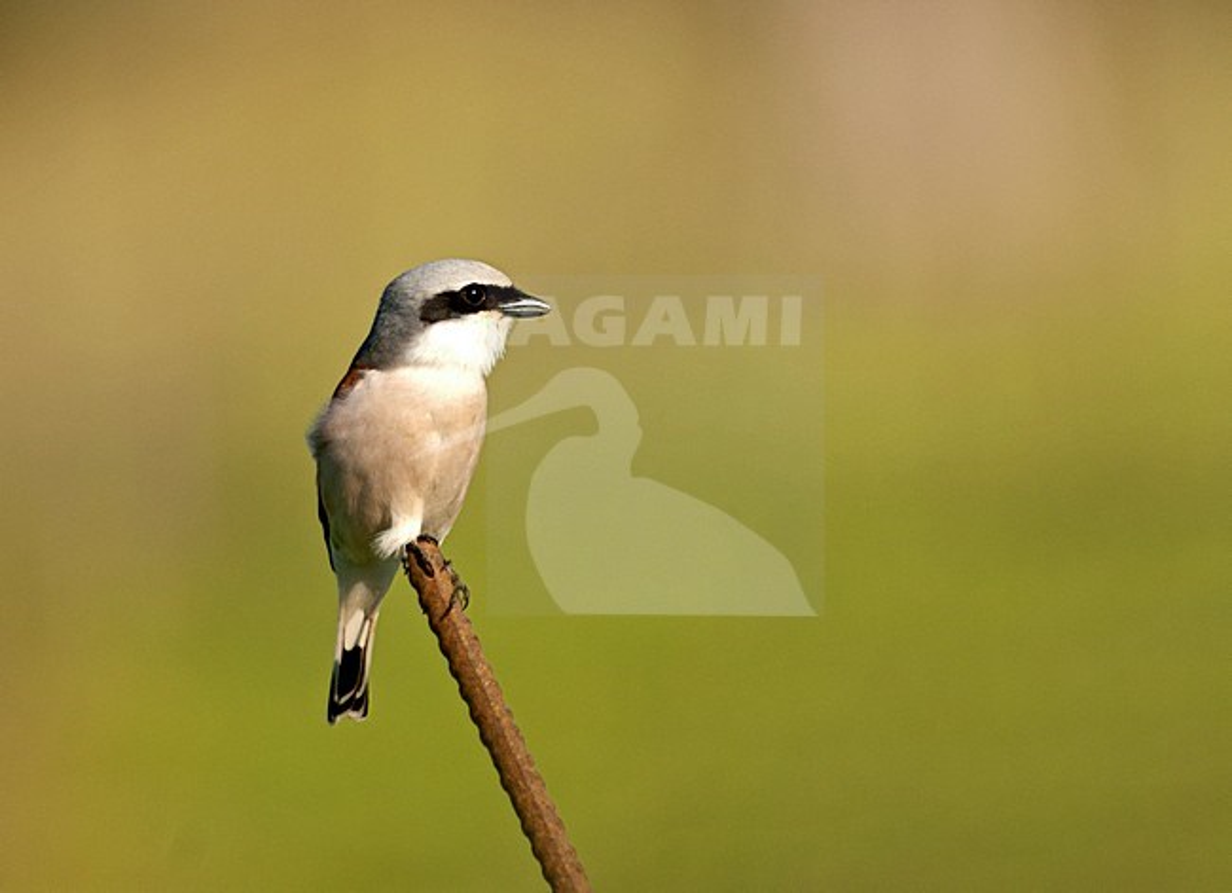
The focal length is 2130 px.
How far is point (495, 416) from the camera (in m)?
0.661
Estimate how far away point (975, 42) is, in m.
0.924
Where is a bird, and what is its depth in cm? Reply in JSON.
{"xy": [406, 440], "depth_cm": 68.7}
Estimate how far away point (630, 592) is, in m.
0.689
